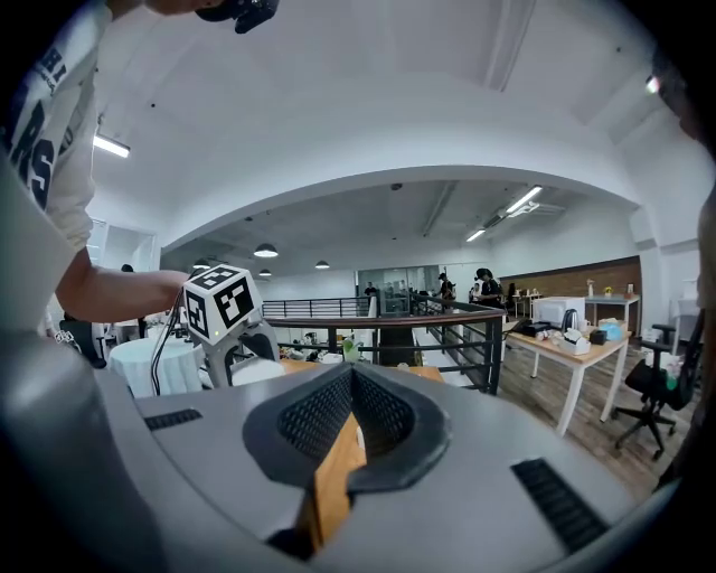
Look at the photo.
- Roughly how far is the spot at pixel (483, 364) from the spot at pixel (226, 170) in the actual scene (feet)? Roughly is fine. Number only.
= 12
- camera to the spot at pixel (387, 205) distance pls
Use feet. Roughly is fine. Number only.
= 14
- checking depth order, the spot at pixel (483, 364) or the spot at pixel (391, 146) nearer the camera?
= spot at pixel (483, 364)
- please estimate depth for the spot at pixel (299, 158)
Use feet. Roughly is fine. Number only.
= 5
